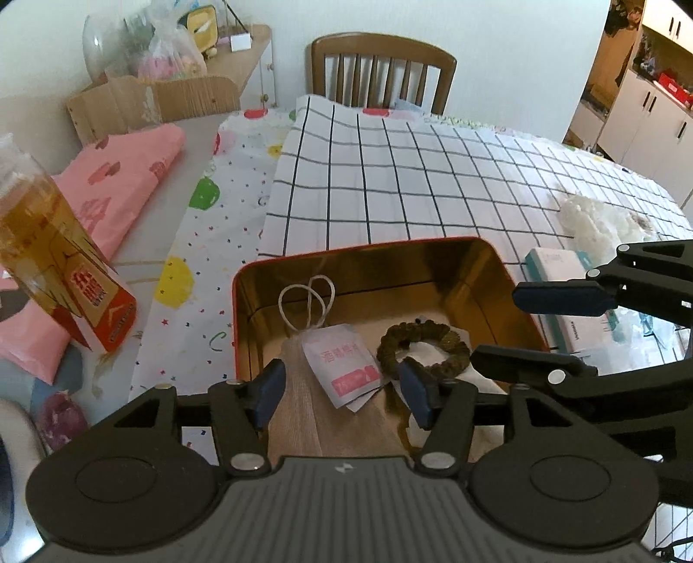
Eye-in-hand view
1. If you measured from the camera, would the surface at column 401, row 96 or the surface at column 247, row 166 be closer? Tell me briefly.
The surface at column 247, row 166 is nearer the lens.
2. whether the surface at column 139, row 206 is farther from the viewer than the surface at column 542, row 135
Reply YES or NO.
NO
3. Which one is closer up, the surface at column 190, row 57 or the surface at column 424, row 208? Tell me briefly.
It's the surface at column 424, row 208.
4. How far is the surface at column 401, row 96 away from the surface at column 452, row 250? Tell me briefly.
Around 93.8 cm.
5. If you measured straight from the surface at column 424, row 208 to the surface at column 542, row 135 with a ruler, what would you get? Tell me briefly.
Around 129.5 cm.
